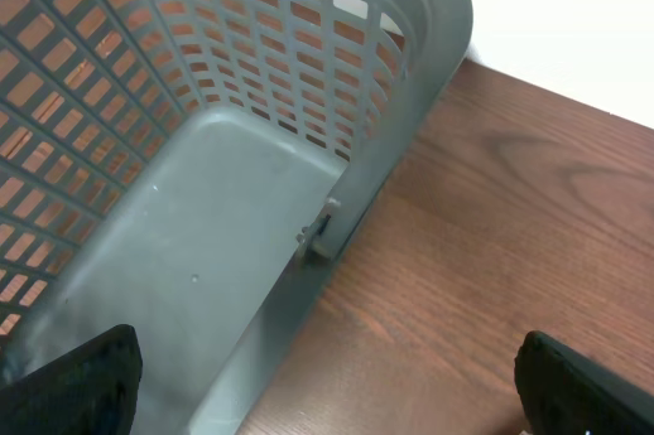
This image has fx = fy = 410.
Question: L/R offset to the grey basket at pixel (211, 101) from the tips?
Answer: Left by 13.8 centimeters

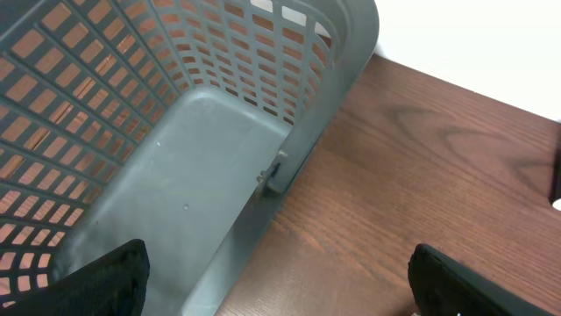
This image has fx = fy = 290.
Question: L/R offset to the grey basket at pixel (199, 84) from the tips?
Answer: Left by 13.5 centimeters

